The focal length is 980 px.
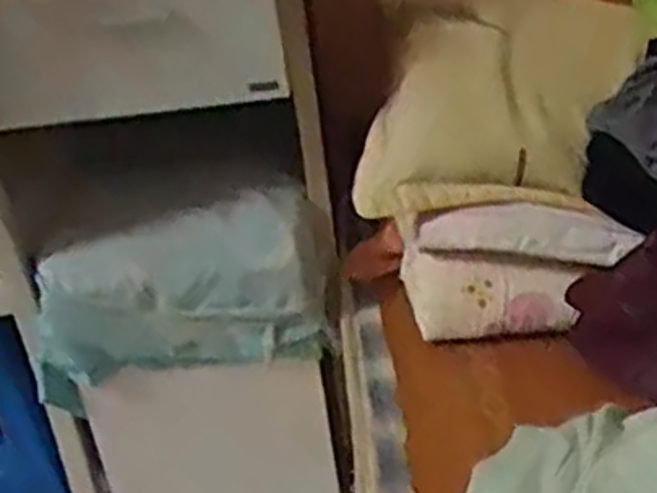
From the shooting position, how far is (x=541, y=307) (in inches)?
41.56

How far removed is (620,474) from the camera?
0.685 meters

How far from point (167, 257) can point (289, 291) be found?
0.457 ft

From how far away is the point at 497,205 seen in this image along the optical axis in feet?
3.467

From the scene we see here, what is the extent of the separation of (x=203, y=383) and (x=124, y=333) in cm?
11.9

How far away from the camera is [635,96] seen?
1049 mm

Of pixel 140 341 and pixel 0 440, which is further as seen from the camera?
pixel 0 440

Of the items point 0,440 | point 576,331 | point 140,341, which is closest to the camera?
point 576,331

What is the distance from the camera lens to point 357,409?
1021 millimetres

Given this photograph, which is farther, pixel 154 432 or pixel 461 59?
pixel 154 432

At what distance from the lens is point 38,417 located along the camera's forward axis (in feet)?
4.008

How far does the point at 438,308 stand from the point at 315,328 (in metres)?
0.162

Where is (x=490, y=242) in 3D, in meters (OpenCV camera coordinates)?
(0.175, -0.005, 1.057)

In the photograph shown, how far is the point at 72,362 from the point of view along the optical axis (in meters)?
1.106

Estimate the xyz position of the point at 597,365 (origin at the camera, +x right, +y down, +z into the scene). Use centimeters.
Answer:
(27.4, 12.1, 97.9)

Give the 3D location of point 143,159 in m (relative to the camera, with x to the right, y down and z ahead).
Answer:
(-0.207, -0.097, 1.150)

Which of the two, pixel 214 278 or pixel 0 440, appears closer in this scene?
pixel 214 278

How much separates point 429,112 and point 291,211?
198 mm

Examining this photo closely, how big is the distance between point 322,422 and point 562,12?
603 mm

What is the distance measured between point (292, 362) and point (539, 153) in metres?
0.375

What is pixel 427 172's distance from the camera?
1062 mm

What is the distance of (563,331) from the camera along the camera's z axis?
1047 mm

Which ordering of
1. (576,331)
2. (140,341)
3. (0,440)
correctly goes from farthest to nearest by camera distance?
(0,440) → (140,341) → (576,331)
